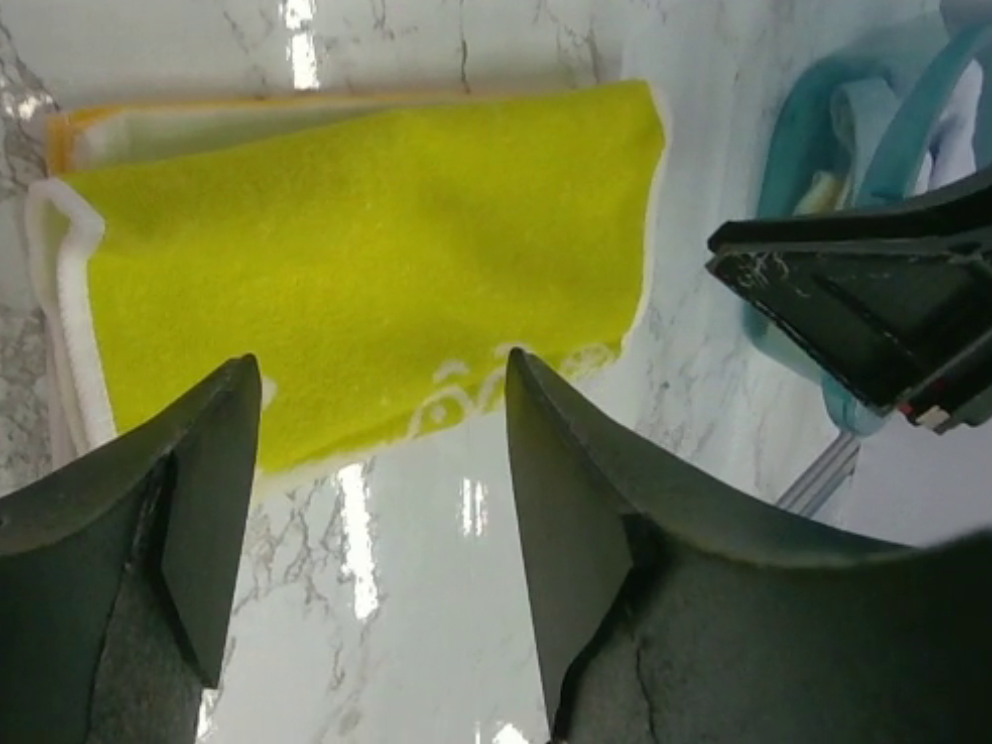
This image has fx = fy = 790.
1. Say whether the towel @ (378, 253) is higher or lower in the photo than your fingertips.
higher
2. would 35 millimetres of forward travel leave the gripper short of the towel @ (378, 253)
yes
